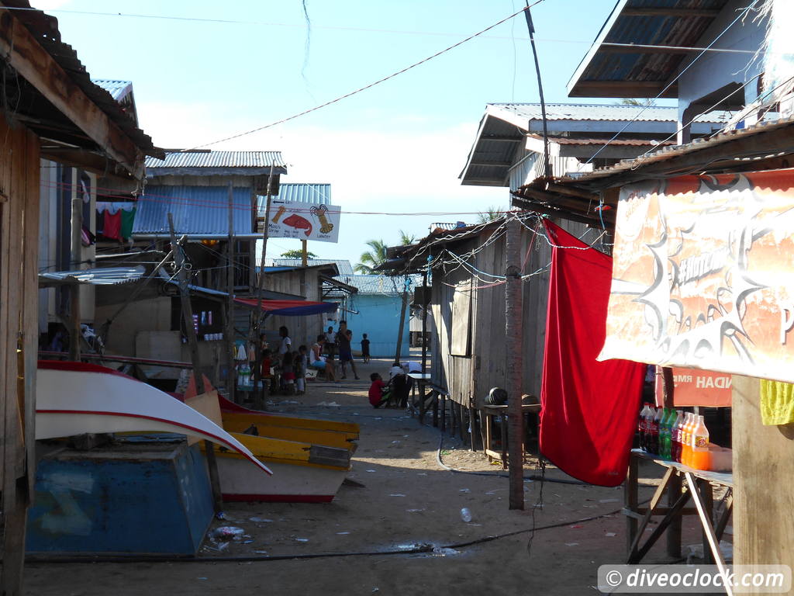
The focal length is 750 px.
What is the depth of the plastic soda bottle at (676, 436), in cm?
580.1
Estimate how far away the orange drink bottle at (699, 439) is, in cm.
553.1
